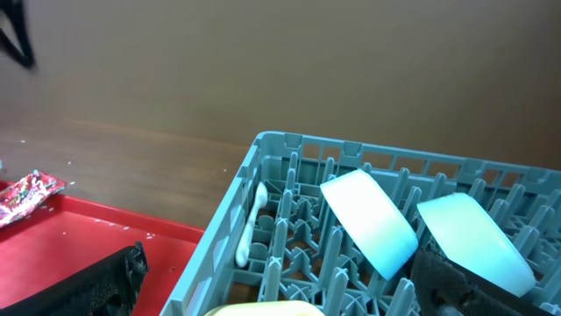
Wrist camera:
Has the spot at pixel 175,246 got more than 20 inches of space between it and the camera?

No.

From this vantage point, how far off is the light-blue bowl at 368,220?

10.2 inches.

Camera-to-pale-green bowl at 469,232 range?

10.1 inches.

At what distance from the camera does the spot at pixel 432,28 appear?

19.9 inches.

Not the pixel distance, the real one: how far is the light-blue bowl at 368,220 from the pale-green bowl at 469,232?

3.6 inches.

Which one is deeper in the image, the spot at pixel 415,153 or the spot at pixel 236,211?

The spot at pixel 415,153.

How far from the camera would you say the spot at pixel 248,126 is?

25.1 inches.

